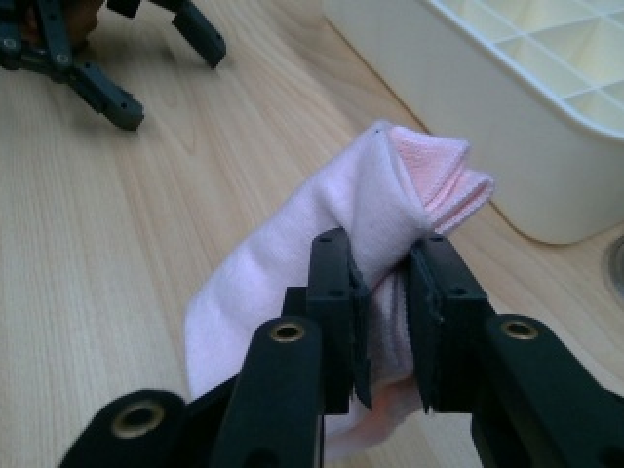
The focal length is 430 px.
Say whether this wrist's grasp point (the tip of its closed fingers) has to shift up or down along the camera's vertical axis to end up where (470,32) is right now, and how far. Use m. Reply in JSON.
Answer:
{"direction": "up", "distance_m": 0.099}

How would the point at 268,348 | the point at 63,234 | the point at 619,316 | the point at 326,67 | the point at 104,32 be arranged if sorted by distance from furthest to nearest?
1. the point at 104,32
2. the point at 326,67
3. the point at 63,234
4. the point at 619,316
5. the point at 268,348

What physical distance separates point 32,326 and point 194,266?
7.2cm

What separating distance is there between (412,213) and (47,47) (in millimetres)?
243

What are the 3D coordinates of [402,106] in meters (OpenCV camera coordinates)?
(0.061, -0.085, 0.279)

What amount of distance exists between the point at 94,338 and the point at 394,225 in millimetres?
156

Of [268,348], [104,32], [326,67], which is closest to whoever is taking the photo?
[268,348]

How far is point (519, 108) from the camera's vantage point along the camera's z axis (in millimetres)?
177

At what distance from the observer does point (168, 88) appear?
298 mm

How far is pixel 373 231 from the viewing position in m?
0.092

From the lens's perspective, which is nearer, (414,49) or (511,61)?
(511,61)

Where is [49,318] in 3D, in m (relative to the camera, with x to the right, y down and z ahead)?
(-0.116, 0.038, 0.196)

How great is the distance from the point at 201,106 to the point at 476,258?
7.83 inches

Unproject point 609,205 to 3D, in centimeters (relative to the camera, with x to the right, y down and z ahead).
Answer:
(13.7, -1.3, 18.5)

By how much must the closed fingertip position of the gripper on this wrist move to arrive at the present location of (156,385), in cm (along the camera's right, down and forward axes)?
(-7.9, 5.5, 6.4)

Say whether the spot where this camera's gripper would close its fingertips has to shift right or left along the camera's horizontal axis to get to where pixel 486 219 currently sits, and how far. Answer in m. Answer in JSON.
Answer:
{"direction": "right", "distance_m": 0.077}

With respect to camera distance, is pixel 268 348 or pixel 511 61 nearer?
pixel 268 348

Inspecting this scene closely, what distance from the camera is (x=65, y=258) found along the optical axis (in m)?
0.215

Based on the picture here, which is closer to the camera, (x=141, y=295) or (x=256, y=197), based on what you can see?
(x=141, y=295)

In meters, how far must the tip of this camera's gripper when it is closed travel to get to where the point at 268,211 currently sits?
0.125

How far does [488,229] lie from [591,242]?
5.3 centimetres

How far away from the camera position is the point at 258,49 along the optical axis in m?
0.326

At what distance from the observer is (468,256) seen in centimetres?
20.7

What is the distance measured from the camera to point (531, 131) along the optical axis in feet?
0.575

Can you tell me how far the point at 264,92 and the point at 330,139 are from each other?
0.217 feet

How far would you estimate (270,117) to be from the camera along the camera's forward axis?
0.905ft

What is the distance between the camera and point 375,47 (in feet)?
0.931
